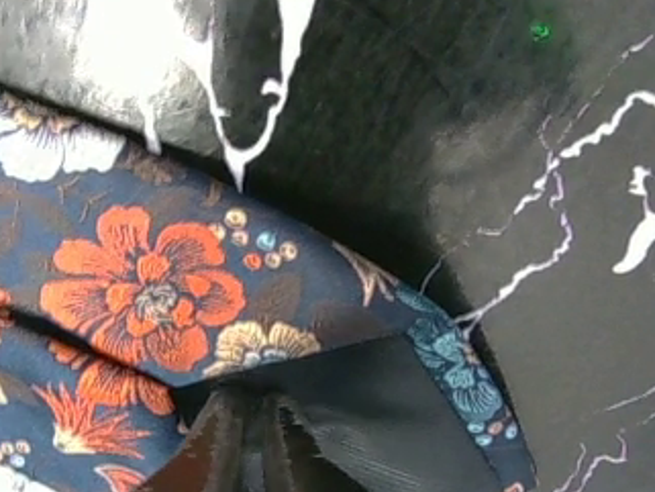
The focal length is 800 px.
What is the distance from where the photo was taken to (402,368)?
0.140m

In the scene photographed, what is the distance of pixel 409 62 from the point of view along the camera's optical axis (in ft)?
0.396

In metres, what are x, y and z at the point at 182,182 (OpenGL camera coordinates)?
(-0.023, 0.010, -0.124)

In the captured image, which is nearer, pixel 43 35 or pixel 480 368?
pixel 43 35

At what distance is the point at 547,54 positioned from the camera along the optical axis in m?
0.120

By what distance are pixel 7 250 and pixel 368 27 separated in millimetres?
67

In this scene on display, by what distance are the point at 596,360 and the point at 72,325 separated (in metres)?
0.093

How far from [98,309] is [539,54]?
8.0 centimetres

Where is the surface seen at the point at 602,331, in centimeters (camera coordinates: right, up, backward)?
(4.8, -1.5, -14.3)

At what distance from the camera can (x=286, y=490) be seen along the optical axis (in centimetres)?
9.4

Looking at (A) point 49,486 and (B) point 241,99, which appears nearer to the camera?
(B) point 241,99

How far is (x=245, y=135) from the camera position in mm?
126

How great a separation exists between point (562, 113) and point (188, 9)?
0.188ft

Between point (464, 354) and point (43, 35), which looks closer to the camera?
point (43, 35)

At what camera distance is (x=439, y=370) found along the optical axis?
5.56 inches

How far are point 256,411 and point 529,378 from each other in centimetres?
5.1

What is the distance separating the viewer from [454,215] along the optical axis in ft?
0.434

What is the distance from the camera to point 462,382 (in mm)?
143

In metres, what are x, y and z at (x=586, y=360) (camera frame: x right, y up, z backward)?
(0.046, -0.021, -0.146)

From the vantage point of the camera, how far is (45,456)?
14.5cm
